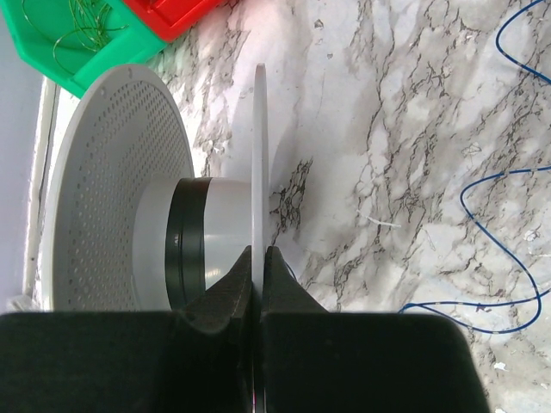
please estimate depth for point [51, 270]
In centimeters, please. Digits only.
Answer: 10.2
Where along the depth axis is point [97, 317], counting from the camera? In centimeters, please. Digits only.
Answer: 3.3
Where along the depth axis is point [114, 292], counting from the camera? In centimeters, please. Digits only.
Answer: 14.1
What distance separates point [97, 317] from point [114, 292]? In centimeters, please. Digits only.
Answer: 12.2
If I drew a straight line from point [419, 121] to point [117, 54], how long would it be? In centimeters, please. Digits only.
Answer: 26.4
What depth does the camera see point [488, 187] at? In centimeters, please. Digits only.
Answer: 22.8
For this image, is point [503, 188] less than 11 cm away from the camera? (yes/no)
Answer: No
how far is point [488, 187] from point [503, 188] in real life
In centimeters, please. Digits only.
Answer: 0.9
